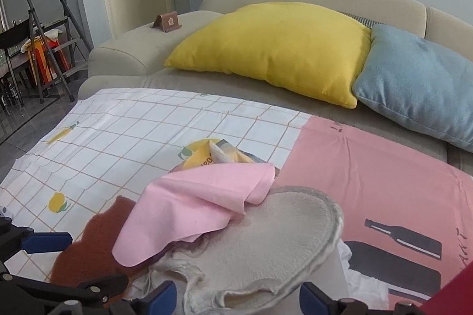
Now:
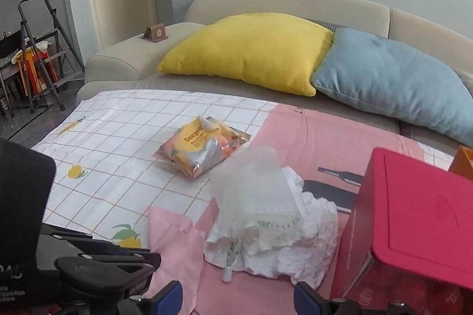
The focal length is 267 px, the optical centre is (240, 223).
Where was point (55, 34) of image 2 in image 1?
[65, 22]
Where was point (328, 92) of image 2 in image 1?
[371, 104]
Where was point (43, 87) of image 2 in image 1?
[54, 76]
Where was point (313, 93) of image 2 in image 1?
[354, 104]
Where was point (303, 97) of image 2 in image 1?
[339, 108]
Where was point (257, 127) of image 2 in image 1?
[286, 151]
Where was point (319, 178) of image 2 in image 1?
[368, 239]
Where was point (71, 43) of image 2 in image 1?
[81, 31]
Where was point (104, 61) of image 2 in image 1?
[108, 53]
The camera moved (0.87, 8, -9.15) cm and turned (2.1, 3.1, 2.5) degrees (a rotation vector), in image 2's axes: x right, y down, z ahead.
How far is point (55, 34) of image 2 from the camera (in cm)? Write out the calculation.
In image 1: (65, 22)
Lens distortion: too large to triangulate
Depth by eye ≈ 143.0 cm
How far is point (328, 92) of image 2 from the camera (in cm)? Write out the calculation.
In image 1: (371, 104)
Lens distortion: too large to triangulate
Depth by eye ≈ 48.7 cm
